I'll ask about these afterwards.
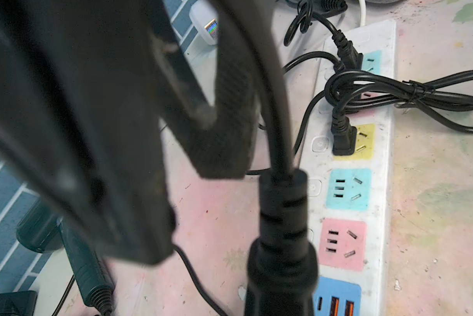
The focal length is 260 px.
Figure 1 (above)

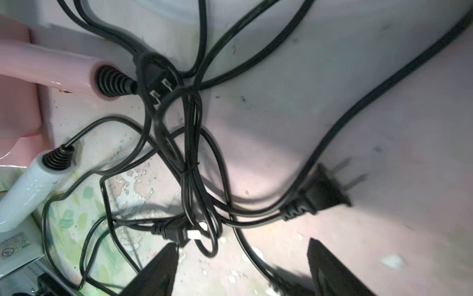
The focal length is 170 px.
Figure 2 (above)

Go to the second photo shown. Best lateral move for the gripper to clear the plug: left.
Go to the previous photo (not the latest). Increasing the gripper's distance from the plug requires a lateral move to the left.
